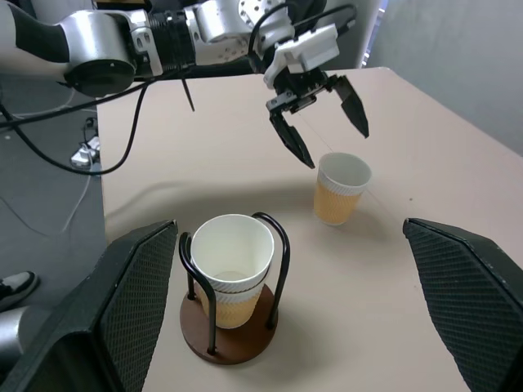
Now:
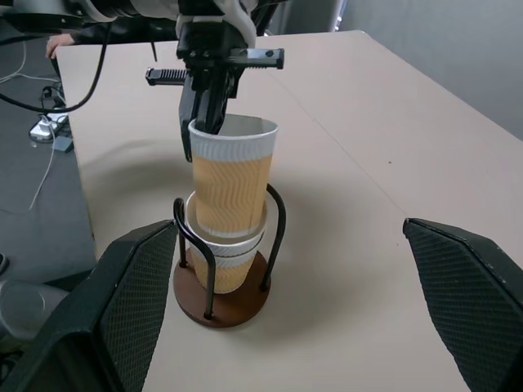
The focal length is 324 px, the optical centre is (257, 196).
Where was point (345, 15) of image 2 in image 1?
[372, 51]
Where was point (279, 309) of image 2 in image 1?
[285, 348]
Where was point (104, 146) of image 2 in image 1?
[128, 176]
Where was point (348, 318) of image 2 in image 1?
[358, 363]
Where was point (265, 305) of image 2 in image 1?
[270, 343]
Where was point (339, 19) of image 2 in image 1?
[366, 55]
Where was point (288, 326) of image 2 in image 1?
[293, 367]
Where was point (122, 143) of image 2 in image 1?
[146, 174]
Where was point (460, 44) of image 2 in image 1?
[490, 80]
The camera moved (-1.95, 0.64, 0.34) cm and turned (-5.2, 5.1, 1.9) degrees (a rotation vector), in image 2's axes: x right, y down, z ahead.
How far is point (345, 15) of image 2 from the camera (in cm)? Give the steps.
In image 1: (372, 51)
Lens distortion: small
Without the rotation = (372, 51) rotated by (5.2, -5.1, -1.9) degrees = (340, 15)
Parallax in x = 340 - 345 = -5 px, too small to triangulate
Depth ~ 118.2 cm
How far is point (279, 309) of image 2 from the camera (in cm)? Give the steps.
In image 1: (285, 348)
Lens distortion: small
Without the rotation = (285, 348) rotated by (5.2, -5.1, -1.9) degrees = (260, 312)
Parallax in x = 260 - 279 = -19 px
Pixels from centre = 260 - 257 = 3 px
Depth = (focal length * move right - pixels from centre * move ahead) / parallax = (324 * (-1.95) - 3 * 0.34) / (-19) = (-631.8 - 1.02) / (-19) = -632.82 / (-19) = 33.3 cm
